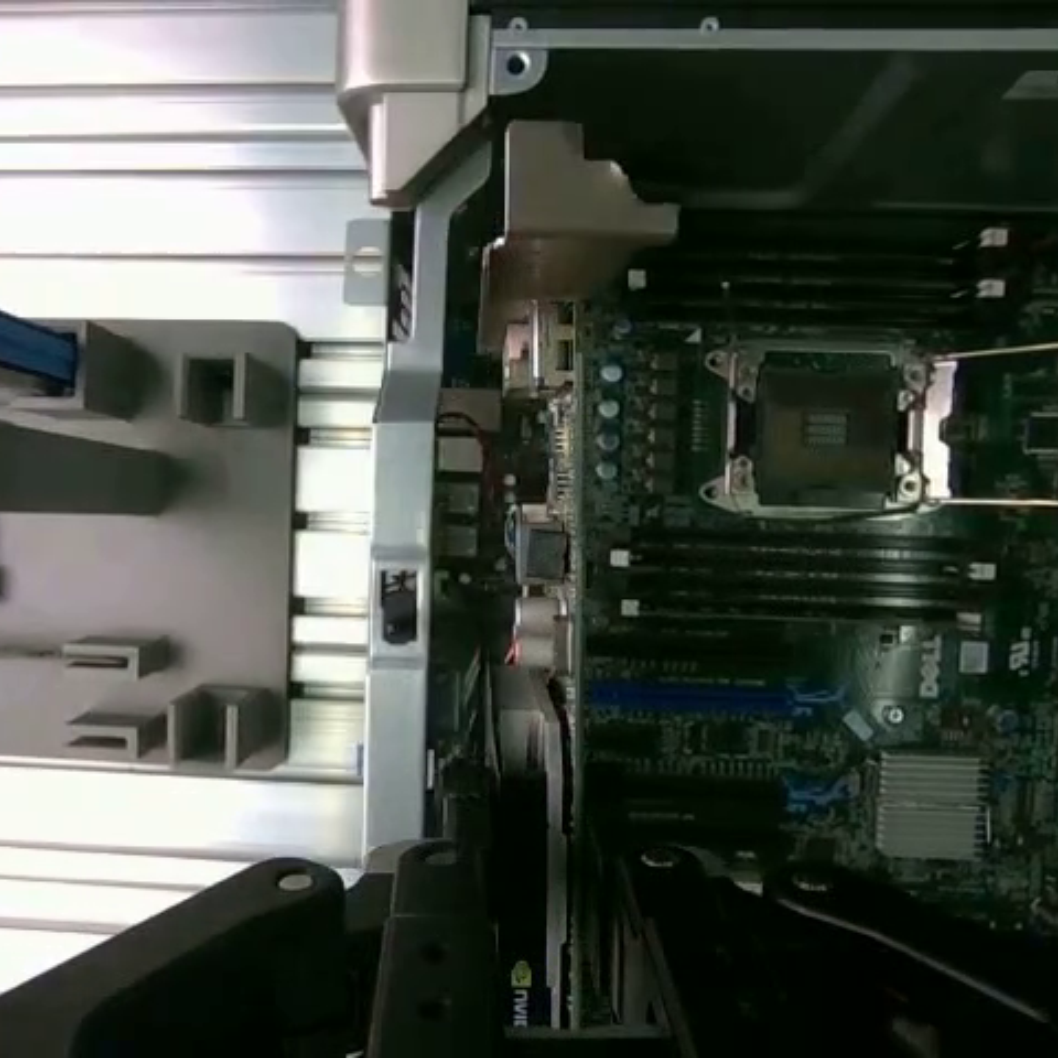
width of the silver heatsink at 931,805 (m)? The silver heatsink at 931,805: about 0.045 m.
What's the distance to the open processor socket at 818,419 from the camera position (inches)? It's 14.4 in away.
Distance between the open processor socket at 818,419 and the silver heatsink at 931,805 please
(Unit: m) roughly 0.170 m
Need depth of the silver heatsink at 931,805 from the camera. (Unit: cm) I'd say 36.3 cm.
